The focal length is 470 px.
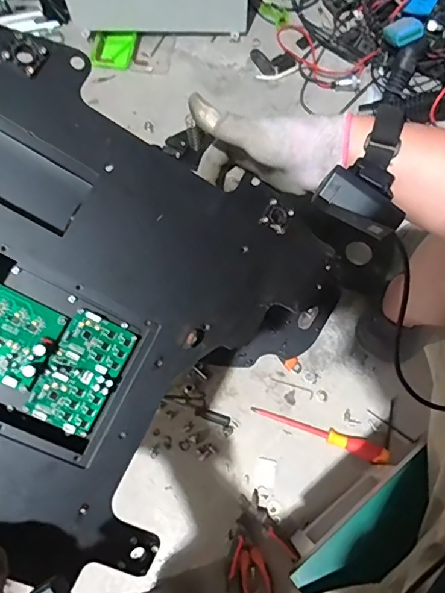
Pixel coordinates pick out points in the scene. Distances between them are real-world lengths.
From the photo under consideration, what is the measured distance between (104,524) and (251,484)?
0.46 meters

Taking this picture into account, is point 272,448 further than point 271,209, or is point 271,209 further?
point 272,448

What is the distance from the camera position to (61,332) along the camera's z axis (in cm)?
45.3

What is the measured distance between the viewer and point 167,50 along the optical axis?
1.17m

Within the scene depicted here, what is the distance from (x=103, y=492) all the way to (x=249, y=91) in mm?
984

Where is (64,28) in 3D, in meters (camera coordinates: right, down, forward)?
(-0.410, -0.695, 1.206)

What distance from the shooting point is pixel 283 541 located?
0.80m

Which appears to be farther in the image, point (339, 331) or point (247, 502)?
point (339, 331)

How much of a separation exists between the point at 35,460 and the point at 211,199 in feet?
0.98

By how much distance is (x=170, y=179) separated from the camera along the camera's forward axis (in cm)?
47.2

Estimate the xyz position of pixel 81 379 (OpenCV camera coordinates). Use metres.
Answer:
(-0.137, 0.081, 0.452)

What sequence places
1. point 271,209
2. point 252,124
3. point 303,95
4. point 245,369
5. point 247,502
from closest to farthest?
1. point 252,124
2. point 271,209
3. point 247,502
4. point 245,369
5. point 303,95

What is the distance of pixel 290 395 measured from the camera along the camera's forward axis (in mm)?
899

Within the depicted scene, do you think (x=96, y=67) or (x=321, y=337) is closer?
(x=321, y=337)

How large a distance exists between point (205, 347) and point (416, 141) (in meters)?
0.26

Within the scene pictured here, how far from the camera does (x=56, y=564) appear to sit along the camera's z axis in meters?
0.42

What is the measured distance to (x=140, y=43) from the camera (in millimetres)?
1186

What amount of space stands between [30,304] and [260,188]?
0.859ft

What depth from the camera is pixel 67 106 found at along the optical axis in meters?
0.44

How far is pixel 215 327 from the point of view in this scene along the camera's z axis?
47.5 cm

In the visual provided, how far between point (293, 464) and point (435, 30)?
102.1cm

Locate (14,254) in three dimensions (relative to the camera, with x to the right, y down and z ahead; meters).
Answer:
(-0.187, -0.038, 0.419)

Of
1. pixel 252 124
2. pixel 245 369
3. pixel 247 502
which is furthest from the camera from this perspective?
pixel 245 369
